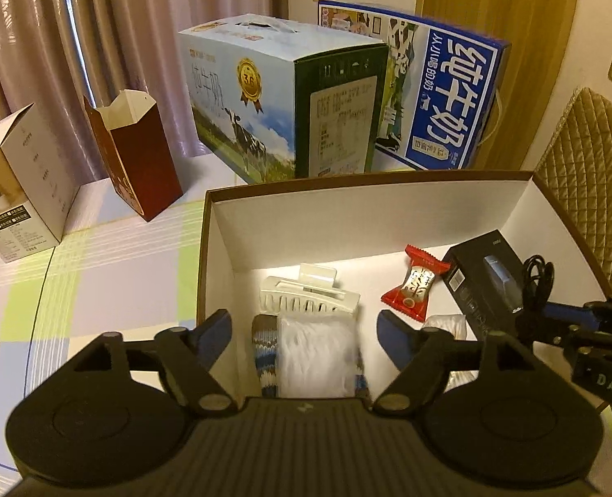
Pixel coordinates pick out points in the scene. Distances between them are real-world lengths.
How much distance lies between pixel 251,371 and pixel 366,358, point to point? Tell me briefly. About 4.1 in.
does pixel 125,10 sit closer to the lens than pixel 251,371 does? Nope.
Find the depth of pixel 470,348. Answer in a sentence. Its depth is about 3.3 in.
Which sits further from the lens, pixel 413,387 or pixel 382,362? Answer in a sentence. Pixel 382,362 is further.
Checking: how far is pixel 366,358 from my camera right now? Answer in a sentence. That's 10.5 in.
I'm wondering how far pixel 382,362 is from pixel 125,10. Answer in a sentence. That's roughly 49.2 in.
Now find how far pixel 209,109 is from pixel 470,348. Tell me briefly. ~16.3 in
